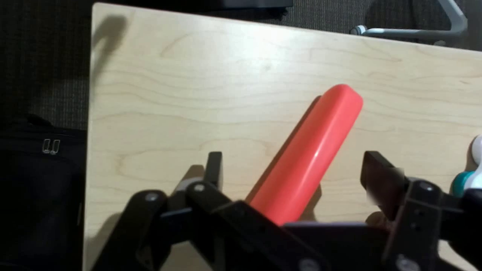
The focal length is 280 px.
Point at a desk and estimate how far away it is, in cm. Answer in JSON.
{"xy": [170, 93], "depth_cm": 17.9}
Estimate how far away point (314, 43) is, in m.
0.20
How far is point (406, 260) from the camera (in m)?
0.07
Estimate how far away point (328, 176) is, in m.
0.20
